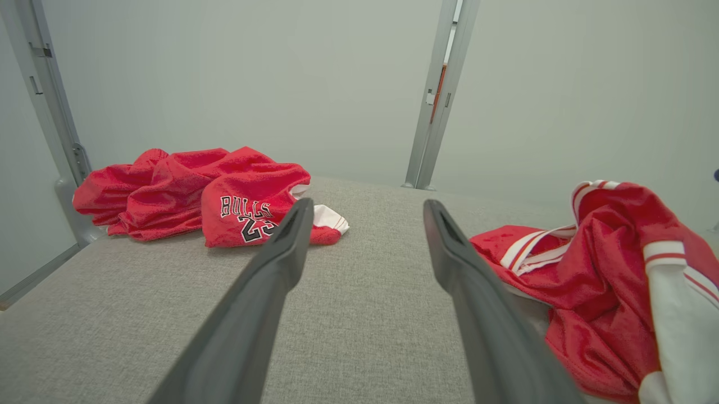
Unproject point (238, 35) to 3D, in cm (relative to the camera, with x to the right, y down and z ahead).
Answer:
(-28.3, -37.6, 64.0)

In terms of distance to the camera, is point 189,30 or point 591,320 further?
point 189,30

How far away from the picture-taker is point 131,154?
792mm

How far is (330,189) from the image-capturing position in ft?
1.428

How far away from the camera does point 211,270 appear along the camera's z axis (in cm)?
26.1

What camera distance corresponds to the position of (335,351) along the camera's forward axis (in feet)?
0.680

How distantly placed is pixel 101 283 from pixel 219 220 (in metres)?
0.118

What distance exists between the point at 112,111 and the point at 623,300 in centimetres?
107.8

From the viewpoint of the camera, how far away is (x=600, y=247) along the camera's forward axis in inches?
8.27

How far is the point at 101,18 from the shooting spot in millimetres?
629

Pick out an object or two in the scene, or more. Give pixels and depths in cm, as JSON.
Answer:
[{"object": "garment", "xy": [606, 270], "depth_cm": 20.6}]

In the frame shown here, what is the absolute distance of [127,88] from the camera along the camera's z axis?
0.705 meters

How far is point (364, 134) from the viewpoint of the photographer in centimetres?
73.6

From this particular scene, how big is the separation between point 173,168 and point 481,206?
425 millimetres

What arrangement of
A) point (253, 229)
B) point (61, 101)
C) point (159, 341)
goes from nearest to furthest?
point (159, 341) < point (253, 229) < point (61, 101)

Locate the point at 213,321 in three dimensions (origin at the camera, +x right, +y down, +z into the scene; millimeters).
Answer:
(-32, 28, 60)

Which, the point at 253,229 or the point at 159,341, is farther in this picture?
the point at 253,229

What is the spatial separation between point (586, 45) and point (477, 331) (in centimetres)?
83.1
